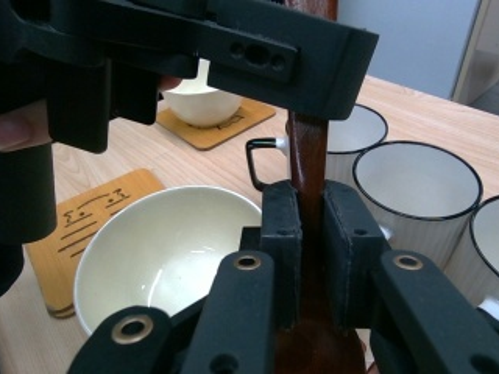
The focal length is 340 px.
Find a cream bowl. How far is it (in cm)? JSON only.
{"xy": [155, 253], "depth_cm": 25.2}
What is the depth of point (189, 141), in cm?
45.8
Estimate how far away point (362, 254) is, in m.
0.074
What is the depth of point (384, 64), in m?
1.683
